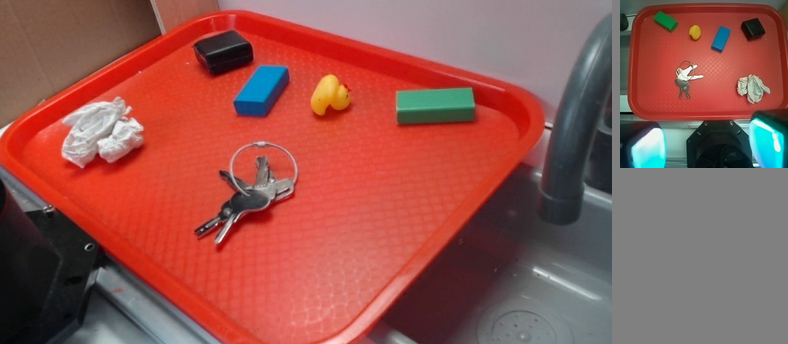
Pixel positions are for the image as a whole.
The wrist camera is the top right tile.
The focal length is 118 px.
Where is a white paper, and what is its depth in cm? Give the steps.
Position in the image: (753, 88)
Edges: (741, 77), (761, 99)
Span in the image = √((761 − 741)² + (99 − 77)²) = 30 px
Actual span ≈ 7.3 cm
Distance = focal length × actual span / span in the image = 118 × 7.3 / 30 = 28.7 cm
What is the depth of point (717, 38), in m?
0.294
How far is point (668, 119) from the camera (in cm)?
27.8
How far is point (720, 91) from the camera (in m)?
0.298
